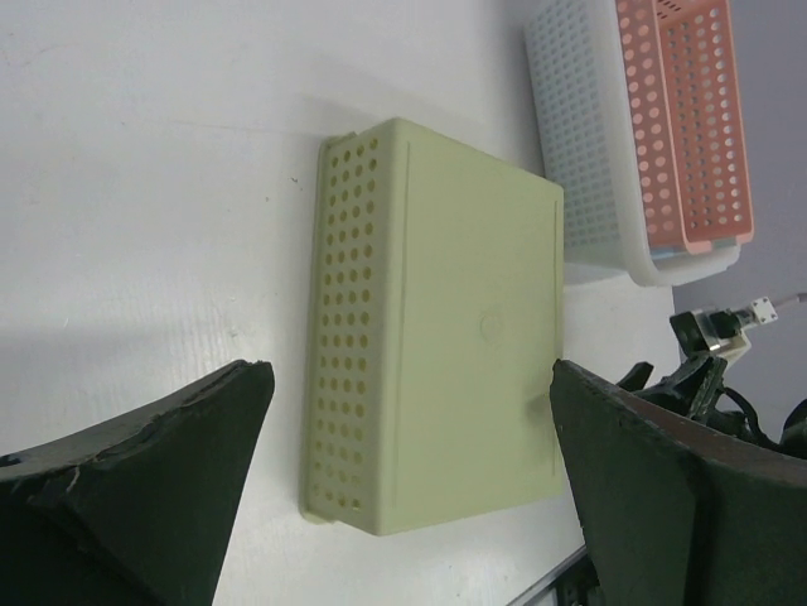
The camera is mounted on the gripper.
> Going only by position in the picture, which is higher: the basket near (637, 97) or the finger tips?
the basket near (637, 97)
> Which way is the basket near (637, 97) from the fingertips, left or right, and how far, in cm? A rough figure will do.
21cm right
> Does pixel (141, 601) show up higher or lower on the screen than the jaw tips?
lower
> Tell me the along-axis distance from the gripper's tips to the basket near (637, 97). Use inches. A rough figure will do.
14in
